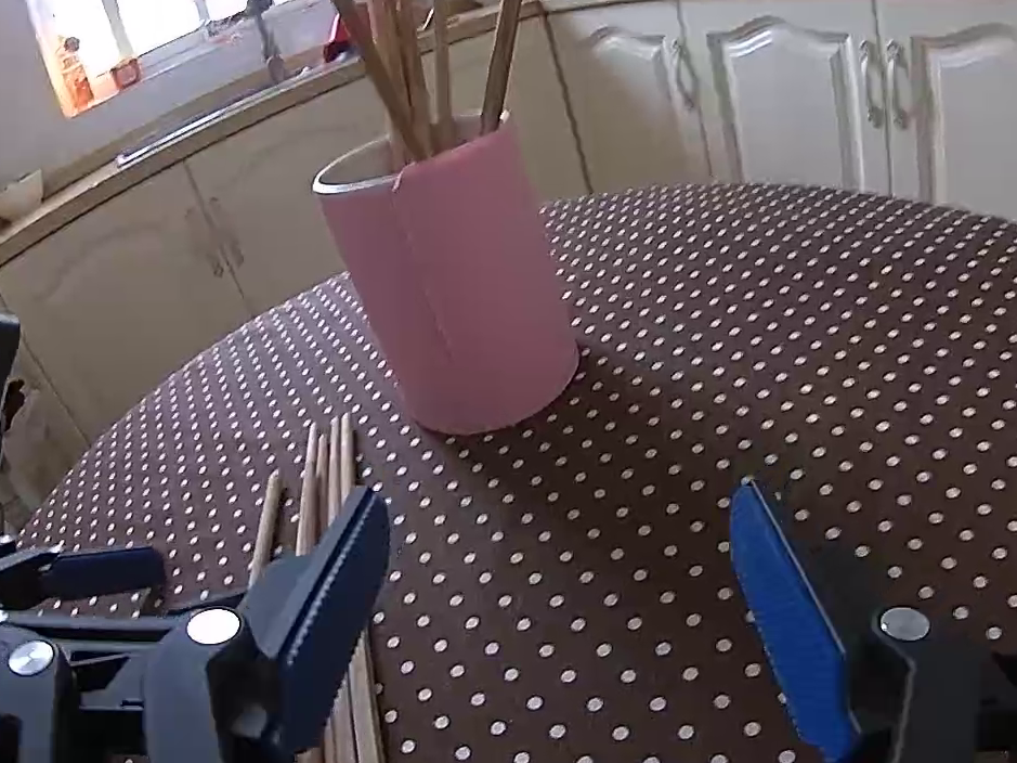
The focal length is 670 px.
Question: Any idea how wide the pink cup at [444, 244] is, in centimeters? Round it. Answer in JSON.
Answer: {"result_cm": 8}

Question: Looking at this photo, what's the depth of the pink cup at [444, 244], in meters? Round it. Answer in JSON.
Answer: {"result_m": 0.25}

